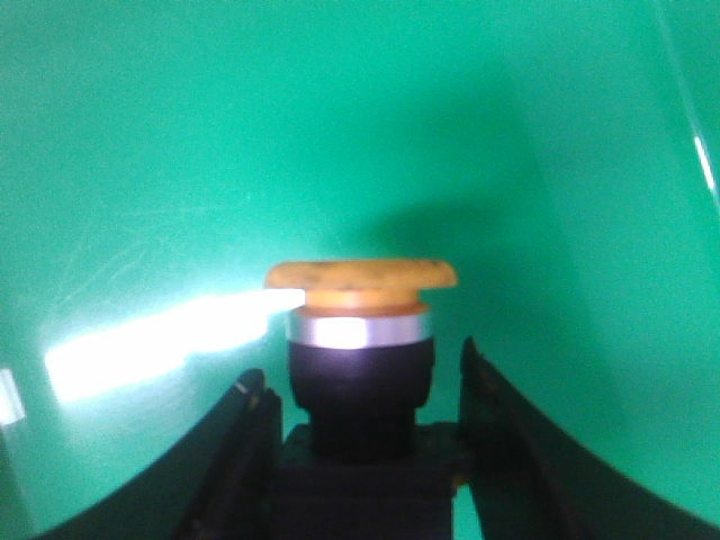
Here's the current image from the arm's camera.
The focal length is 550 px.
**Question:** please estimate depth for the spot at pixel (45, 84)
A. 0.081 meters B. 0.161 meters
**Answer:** B. 0.161 meters

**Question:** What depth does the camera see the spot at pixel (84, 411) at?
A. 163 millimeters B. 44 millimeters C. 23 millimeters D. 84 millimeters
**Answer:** A. 163 millimeters

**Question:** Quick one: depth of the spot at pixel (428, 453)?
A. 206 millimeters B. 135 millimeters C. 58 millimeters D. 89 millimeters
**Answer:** D. 89 millimeters

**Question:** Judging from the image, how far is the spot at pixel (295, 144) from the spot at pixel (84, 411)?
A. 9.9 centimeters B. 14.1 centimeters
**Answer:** A. 9.9 centimeters

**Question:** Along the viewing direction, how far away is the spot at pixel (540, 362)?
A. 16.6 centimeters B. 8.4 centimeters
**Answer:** A. 16.6 centimeters

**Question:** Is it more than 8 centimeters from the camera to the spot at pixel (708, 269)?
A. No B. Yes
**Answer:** B. Yes

